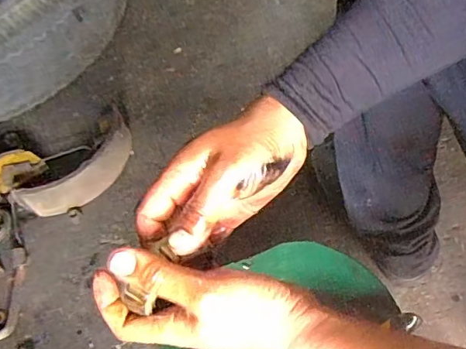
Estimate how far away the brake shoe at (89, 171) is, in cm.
90.4
